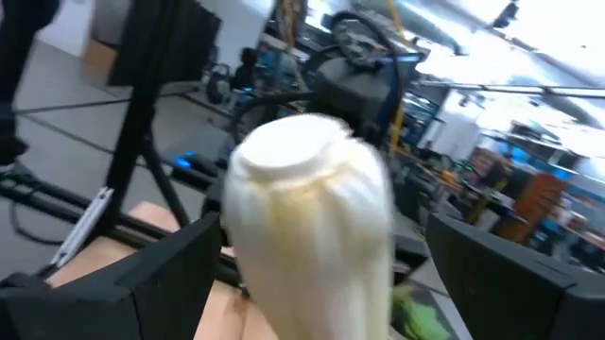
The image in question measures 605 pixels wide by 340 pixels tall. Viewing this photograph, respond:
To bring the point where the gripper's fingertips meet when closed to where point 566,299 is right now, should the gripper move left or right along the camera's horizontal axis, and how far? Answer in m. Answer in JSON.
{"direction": "right", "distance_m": 0.040}

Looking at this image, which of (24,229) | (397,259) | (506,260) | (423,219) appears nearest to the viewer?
(506,260)

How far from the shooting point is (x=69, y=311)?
0.043 m

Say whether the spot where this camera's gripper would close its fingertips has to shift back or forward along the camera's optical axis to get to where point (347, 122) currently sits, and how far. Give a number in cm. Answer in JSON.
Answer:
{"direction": "forward", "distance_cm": 15.9}

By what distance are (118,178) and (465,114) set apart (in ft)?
18.370

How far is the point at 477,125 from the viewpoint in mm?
5096

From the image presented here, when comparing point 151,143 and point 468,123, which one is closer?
point 151,143

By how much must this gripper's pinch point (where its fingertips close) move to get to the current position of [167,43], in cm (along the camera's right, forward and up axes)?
(-23.7, 41.2, 23.9)

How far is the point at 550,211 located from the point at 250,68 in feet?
15.700

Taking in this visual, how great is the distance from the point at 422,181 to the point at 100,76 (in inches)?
206.51

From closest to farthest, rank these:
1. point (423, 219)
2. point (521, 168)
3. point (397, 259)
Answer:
point (397, 259) < point (521, 168) < point (423, 219)

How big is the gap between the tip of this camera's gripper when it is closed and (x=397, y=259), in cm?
18.8

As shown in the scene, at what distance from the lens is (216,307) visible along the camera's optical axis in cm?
58.5

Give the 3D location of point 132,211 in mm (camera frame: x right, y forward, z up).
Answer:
(-395, 720, -91)

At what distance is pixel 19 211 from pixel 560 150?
6059 mm

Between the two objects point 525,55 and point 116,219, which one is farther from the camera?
point 525,55

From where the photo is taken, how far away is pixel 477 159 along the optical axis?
15.911 ft

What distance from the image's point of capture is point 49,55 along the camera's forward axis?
426.3 centimetres

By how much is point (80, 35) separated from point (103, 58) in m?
0.431

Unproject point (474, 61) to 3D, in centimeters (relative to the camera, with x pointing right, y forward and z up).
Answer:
(263.8, 461.1, 168.0)

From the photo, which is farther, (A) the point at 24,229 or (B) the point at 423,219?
(B) the point at 423,219

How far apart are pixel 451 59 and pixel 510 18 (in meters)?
0.932

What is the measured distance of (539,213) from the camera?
432.9 cm

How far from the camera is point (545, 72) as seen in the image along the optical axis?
442.5 centimetres

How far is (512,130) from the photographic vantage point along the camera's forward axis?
4936mm

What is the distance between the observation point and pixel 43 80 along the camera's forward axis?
3.411 metres

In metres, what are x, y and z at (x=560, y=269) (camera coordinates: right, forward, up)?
(0.056, 0.065, -0.021)
